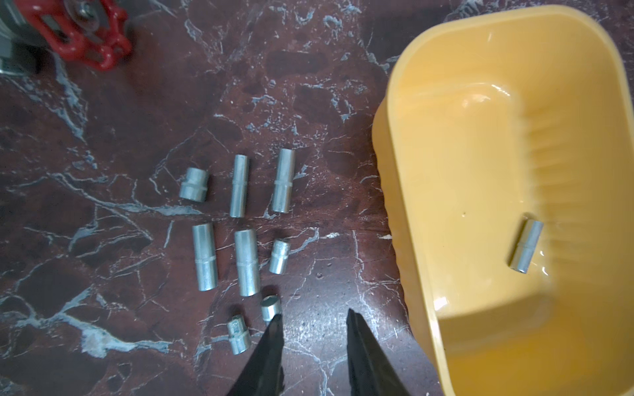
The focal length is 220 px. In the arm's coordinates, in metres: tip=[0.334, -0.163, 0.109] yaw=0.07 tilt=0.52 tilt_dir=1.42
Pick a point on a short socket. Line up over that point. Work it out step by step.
Short socket: at (194, 183)
Spot straight below the gripper: (302, 265)
Gap right in the image: about -0.083 m
Gap up in the image: about 0.063 m
Image right, in the arm's axes = (cos(yaw), sin(yaw)) = (cos(0.07), sin(0.07)) = (0.998, 0.070)
Image up, in the arm's axes = (-sin(yaw), cos(yaw)) = (-0.070, 0.998)
Move = gap right * image right + gap up * image up = -0.083 * (0.998, 0.070) + 0.063 * (-0.070, 0.998) = (-0.087, 0.057) m
New position = tip + move = (0.334, -0.163) + (-0.087, 0.057) = (0.247, -0.106) m
Length of the move = sqrt((-0.087)^2 + 0.057^2) = 0.104 m
Lined up before the move (within 0.02 m)? 0.104 >= 0.02, so no
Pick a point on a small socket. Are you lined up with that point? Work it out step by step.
Small socket: at (280, 250)
Spot straight below the gripper: (302, 265)
Gap right in the image: about -0.018 m
Gap up in the image: about 0.013 m
Image right, in the arm's axes = (cos(yaw), sin(yaw)) = (cos(0.07), sin(0.07)) = (0.998, 0.070)
Image up, in the arm's axes = (-sin(yaw), cos(yaw)) = (-0.070, 0.998)
Move = gap right * image right + gap up * image up = -0.018 * (0.998, 0.070) + 0.013 * (-0.070, 0.998) = (-0.019, 0.012) m
New position = tip + move = (0.334, -0.163) + (-0.019, 0.012) = (0.315, -0.151) m
Length of the move = sqrt((-0.019)^2 + 0.012^2) = 0.022 m
Lined up (within 0.02 m)? 0.022 >= 0.02, so no
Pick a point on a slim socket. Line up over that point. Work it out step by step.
Slim socket: at (247, 264)
Spot straight below the gripper: (302, 265)
Gap right in the image: about -0.044 m
Gap up in the image: about 0.004 m
Image right, in the arm's axes = (cos(yaw), sin(yaw)) = (cos(0.07), sin(0.07)) = (0.998, 0.070)
Image up, in the arm's axes = (-sin(yaw), cos(yaw)) = (-0.070, 0.998)
Move = gap right * image right + gap up * image up = -0.044 * (0.998, 0.070) + 0.004 * (-0.070, 0.998) = (-0.044, 0.001) m
New position = tip + move = (0.334, -0.163) + (-0.044, 0.001) = (0.290, -0.162) m
Length of the move = sqrt((-0.044)^2 + 0.001^2) = 0.044 m
Lined up before the move (within 0.02 m)? 0.044 >= 0.02, so no
